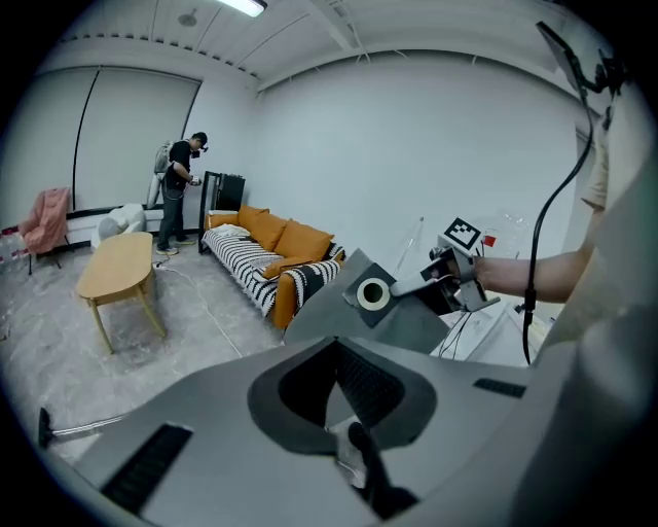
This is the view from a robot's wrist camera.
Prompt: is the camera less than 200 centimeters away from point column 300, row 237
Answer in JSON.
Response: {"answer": true}

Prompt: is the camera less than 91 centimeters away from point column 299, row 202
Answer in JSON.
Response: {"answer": false}

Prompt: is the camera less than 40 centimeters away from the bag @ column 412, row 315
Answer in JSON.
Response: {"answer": true}

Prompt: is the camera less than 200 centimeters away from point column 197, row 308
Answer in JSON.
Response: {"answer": true}

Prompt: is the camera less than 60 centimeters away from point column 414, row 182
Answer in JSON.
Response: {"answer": false}

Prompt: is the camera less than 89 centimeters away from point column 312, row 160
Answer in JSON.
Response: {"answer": false}

